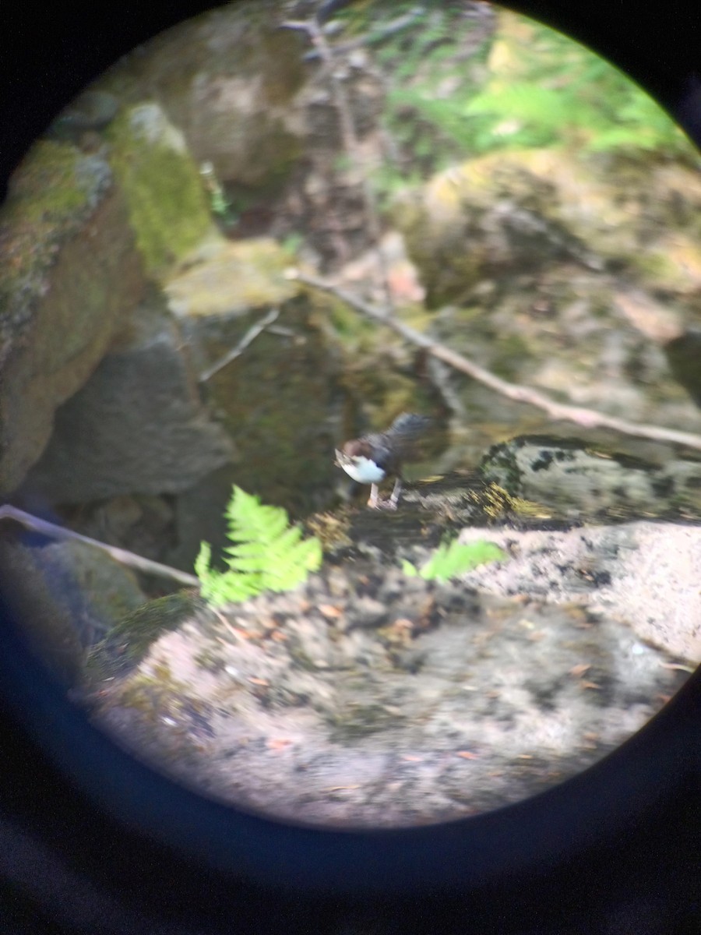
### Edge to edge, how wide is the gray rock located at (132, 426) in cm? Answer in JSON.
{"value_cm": 30.4}

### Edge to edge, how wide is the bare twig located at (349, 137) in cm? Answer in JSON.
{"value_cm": 2.3}

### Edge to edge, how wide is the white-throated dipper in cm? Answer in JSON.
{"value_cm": 8.8}

